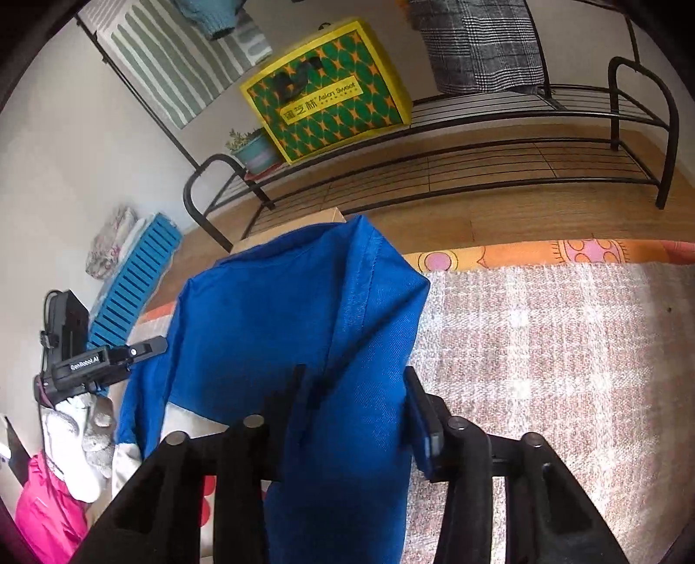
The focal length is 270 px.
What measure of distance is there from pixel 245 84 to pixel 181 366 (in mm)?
620

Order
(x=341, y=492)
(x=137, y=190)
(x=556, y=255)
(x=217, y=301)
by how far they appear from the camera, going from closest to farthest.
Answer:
(x=341, y=492) → (x=556, y=255) → (x=217, y=301) → (x=137, y=190)

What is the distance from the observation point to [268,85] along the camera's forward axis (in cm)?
43.0

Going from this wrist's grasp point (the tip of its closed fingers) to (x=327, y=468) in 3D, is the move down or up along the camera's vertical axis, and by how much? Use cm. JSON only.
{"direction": "down", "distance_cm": 2.8}

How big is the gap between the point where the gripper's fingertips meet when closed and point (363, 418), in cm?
3.4

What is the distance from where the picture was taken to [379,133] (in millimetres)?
500

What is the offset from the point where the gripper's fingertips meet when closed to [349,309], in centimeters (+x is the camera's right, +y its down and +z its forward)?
(-0.1, -3.3, 0.3)

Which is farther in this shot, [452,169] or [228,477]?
[452,169]

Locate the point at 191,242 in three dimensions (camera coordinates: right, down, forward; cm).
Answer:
(-102.7, -38.8, 149.8)

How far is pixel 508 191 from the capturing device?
1.824ft

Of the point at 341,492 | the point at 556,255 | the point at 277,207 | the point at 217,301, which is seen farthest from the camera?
the point at 277,207

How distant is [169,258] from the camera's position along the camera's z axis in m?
1.606

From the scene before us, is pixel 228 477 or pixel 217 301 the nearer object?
pixel 228 477

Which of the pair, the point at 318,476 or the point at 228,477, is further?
the point at 318,476

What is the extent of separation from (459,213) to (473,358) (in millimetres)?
577

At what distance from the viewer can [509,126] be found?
636mm

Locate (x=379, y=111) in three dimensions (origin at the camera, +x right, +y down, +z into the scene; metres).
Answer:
(0.064, -0.398, 0.452)

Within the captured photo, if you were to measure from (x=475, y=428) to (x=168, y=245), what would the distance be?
6.841 feet

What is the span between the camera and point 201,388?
18.2 cm

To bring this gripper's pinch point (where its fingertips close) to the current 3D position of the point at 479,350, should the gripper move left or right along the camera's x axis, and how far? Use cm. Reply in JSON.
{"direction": "right", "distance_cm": 6.4}

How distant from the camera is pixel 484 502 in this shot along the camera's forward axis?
0.140ft

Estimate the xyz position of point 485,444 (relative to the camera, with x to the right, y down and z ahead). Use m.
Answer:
(0.039, 0.041, 0.062)

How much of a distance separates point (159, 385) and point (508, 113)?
71.9 centimetres

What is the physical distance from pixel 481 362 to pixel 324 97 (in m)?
0.577

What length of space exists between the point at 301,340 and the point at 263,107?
0.610 meters

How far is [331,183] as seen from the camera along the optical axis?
3.042 ft

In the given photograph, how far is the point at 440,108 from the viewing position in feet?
1.655
